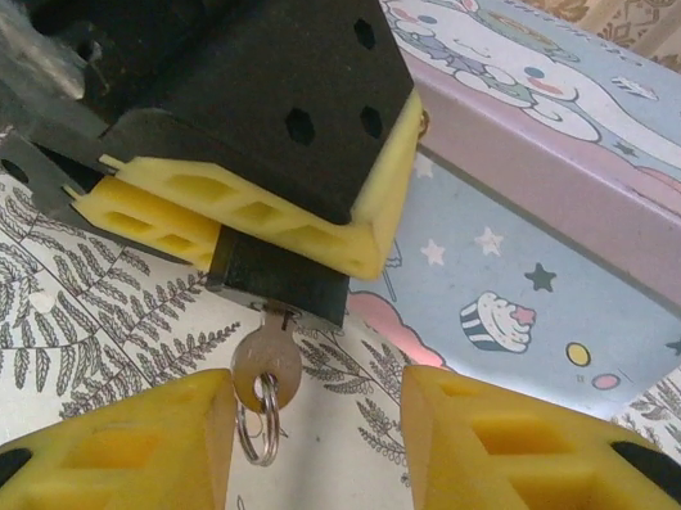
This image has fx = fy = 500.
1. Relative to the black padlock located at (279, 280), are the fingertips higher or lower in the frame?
In the frame, the fingertips appear lower than the black padlock located at (279, 280).
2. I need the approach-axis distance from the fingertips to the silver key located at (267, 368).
The silver key located at (267, 368): 0.7 centimetres.
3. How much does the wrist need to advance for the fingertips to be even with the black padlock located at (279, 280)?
Still 1.4 centimetres.
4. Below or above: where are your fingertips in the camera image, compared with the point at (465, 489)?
The fingertips appear above the point at (465, 489) in the camera image.
